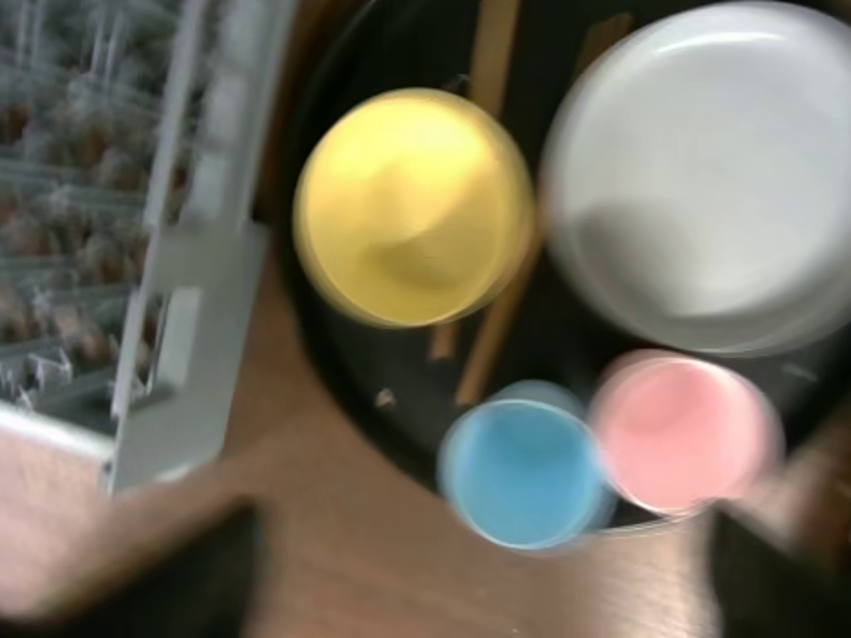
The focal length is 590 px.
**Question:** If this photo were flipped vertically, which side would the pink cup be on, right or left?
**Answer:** right

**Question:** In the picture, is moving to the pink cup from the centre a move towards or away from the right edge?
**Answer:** towards

